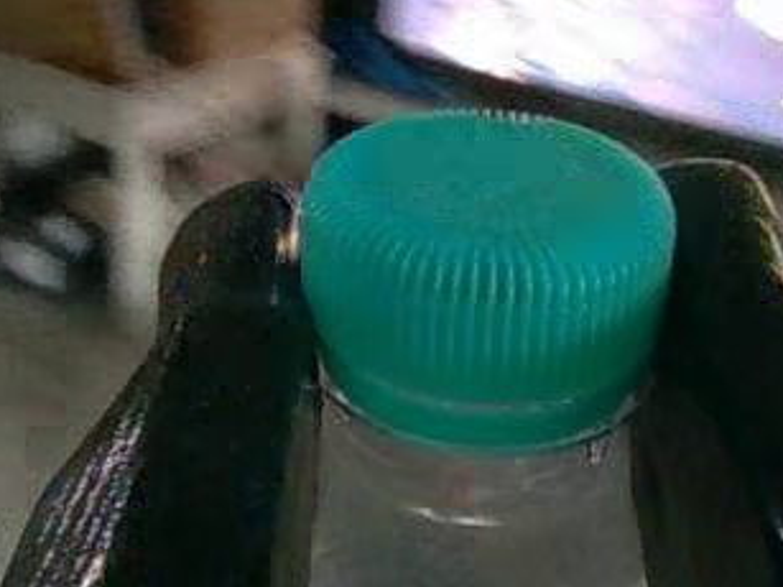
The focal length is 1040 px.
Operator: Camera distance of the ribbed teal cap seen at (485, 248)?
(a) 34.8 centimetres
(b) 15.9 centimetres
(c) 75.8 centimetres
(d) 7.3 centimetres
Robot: (d) 7.3 centimetres
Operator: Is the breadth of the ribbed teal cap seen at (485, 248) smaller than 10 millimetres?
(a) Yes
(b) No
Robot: (b) No
